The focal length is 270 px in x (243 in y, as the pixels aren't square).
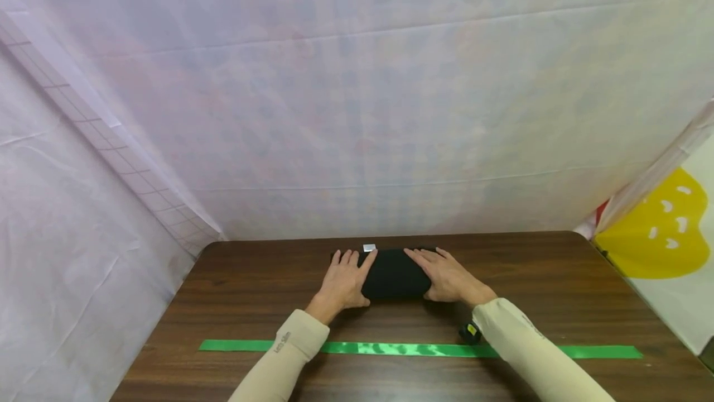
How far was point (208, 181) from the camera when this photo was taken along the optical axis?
590 mm

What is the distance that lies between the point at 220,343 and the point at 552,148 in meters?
0.749

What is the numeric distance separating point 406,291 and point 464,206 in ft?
0.816

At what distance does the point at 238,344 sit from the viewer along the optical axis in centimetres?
53.6

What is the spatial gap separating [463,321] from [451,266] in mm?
127

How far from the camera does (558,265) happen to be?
0.628 metres

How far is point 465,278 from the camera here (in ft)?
1.606

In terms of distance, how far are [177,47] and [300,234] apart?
0.493m

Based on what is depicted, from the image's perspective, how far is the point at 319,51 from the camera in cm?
37.6

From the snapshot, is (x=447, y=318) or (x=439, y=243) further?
(x=439, y=243)

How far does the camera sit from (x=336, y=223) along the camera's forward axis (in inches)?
26.70

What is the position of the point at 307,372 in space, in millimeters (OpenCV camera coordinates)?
(-70, 333, 483)

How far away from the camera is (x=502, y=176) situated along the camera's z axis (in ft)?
1.802

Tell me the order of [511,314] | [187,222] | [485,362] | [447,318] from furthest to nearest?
[187,222]
[447,318]
[485,362]
[511,314]

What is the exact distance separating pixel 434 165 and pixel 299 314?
14.96 inches

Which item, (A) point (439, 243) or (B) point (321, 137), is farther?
(A) point (439, 243)

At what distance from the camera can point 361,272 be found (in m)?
0.540

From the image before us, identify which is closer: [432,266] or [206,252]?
[432,266]

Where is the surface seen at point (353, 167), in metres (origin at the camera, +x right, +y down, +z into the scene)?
(0.011, -0.076, 0.530)

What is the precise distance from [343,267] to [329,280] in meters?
0.043

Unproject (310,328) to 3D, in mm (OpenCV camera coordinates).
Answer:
(-59, 222, 433)

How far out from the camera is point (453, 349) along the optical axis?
494 mm

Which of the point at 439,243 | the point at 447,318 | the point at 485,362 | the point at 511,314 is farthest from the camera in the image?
the point at 439,243
